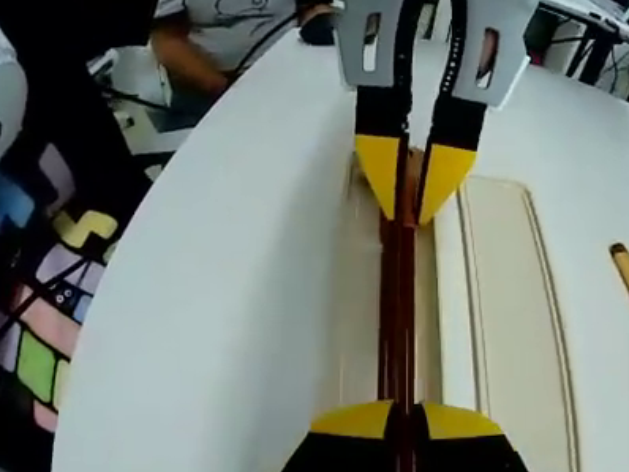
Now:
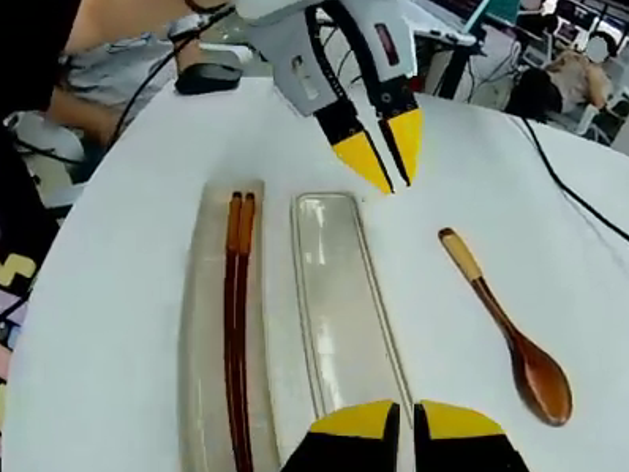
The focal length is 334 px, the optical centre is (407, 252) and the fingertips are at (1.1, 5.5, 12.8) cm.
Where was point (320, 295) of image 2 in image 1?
[493, 300]
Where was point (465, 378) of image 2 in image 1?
[622, 416]
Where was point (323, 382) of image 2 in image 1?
[491, 399]
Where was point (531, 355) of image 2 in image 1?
out of view
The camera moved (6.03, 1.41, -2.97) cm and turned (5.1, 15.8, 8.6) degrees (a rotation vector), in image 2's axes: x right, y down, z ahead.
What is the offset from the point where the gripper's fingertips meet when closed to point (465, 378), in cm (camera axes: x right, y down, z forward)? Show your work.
In image 1: (622, 416)
Lens distortion: too large to triangulate
Depth: about 20.1 cm
Right of the camera: about 3.7 cm
Down from the camera: about 8.1 cm
From the fingertips = (right, down, depth) - fingertips = (3.7, 8.1, 20.1) - (1.1, 5.5, 12.8) = (2.6, 2.6, 7.3) cm
Between the fingers? no
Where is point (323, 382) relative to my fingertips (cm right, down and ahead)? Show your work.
In image 1: (491, 399)
Lens distortion: too large to triangulate
Depth: about 17.5 cm
Right of the camera: about -4.8 cm
Down from the camera: about 7.4 cm
From the fingertips = (right, down, depth) - fingertips = (-4.8, 7.4, 17.5) - (1.1, 5.5, 12.8) = (-5.9, 1.9, 4.7) cm
Between the fingers? no
